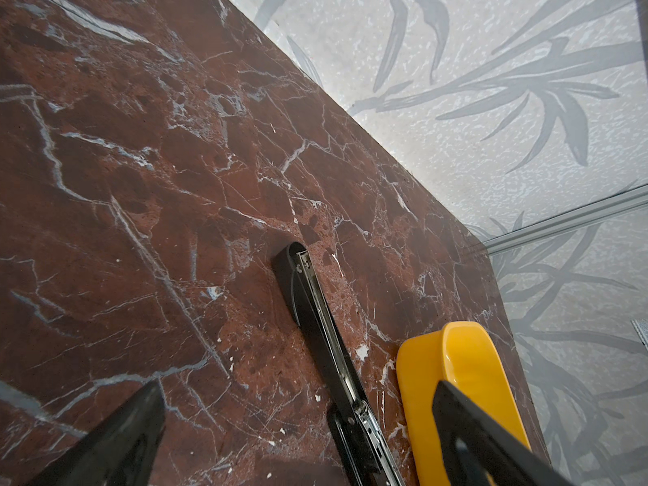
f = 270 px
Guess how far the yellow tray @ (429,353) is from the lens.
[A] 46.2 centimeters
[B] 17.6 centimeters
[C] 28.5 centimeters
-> [C] 28.5 centimeters
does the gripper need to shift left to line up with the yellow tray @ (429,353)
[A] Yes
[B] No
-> [B] No
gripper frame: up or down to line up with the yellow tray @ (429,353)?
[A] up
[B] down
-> [B] down
